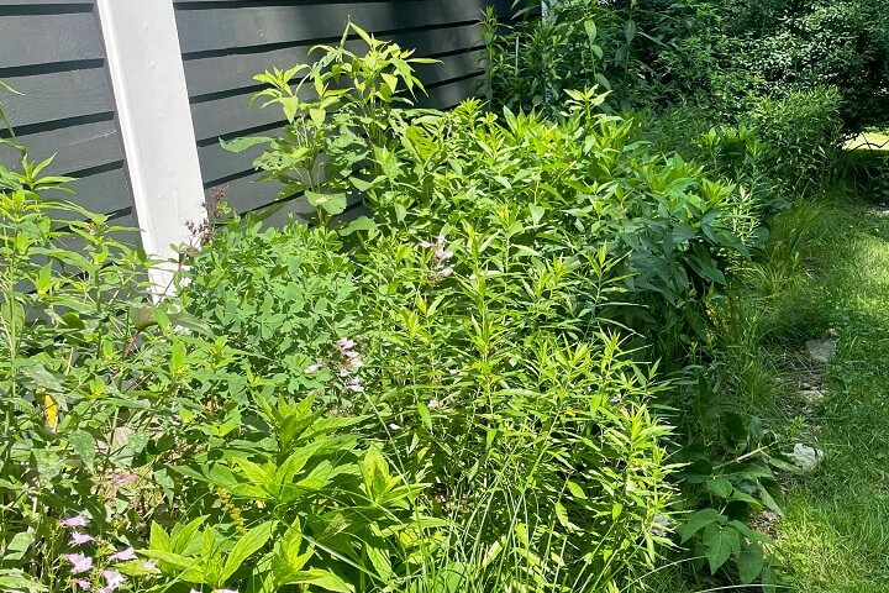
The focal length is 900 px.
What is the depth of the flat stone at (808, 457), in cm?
394.7
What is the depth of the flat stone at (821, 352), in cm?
512.9
